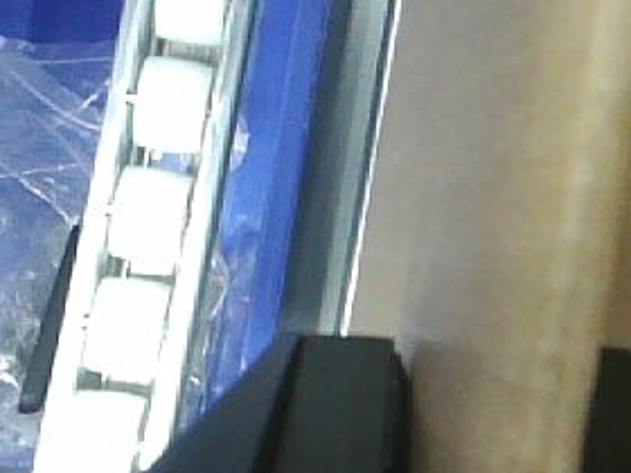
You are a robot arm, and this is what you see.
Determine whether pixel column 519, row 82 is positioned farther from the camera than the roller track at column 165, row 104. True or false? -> False.
